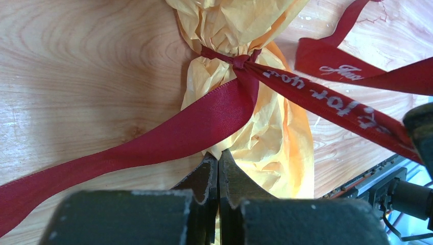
What distance is the ribbon @ (214, 109) from the robot's fingertips?
A) 1.3cm
B) 2.3cm
C) 0.8cm
D) 3.9cm
Answer: D) 3.9cm
